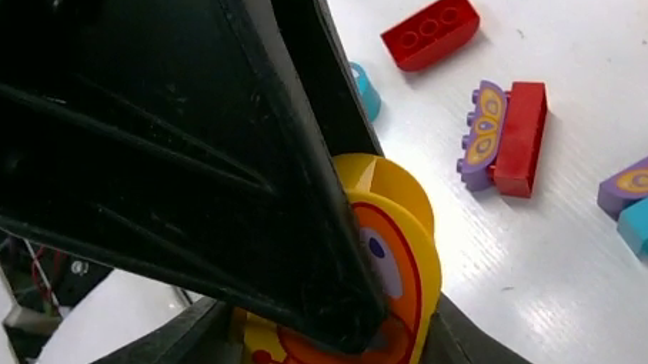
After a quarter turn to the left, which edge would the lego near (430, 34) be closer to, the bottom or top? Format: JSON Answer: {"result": "top"}
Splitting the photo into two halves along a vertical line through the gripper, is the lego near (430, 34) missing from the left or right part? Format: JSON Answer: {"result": "left"}
